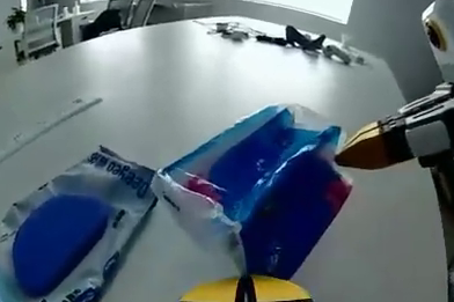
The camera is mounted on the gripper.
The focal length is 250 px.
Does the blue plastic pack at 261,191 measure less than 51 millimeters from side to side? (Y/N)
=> N.
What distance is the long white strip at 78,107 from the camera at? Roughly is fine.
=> I'd say 0.34 meters.
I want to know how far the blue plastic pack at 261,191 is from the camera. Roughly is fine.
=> Looks like 0.15 meters.
